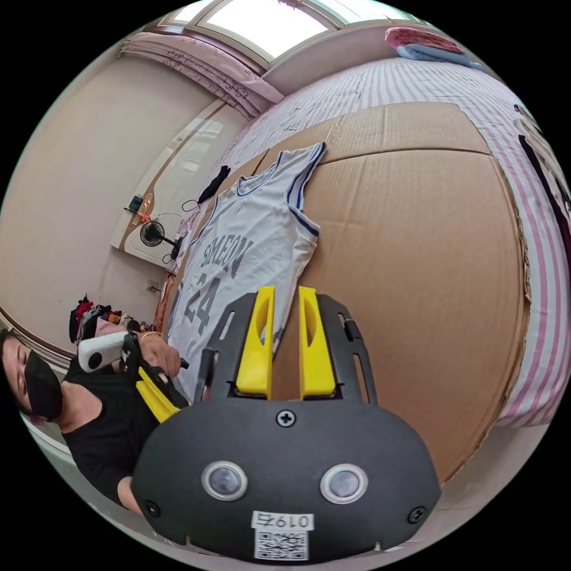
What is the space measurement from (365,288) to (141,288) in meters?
1.89

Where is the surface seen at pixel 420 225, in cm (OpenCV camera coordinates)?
(15.8, -7.6, 15.3)

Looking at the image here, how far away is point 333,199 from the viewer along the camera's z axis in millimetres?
255

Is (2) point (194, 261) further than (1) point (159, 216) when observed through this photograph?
No

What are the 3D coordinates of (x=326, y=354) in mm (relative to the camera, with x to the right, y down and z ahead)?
(18, 29, 72)

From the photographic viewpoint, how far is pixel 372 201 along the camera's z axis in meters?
0.21

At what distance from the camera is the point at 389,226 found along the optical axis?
18.0cm

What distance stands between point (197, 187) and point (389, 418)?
1909 millimetres

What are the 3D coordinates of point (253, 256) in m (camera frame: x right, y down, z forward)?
(-0.071, -0.070, 0.345)

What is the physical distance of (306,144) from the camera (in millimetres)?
385

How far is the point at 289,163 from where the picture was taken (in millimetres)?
386

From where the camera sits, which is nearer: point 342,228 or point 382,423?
point 382,423

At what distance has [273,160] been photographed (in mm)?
482

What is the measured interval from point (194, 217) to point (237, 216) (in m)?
0.90

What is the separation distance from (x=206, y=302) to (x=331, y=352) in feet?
1.42

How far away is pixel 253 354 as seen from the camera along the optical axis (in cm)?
7.2

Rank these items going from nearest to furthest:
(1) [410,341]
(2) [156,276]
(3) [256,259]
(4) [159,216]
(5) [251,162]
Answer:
(1) [410,341] < (3) [256,259] < (5) [251,162] < (4) [159,216] < (2) [156,276]

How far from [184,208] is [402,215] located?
1.72 meters

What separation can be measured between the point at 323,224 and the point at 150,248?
63.39 inches

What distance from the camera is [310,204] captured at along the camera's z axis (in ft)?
0.95

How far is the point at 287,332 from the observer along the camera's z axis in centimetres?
23.0

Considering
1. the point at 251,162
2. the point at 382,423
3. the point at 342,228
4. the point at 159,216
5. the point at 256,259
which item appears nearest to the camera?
the point at 382,423

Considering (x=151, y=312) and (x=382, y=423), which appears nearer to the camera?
(x=382, y=423)
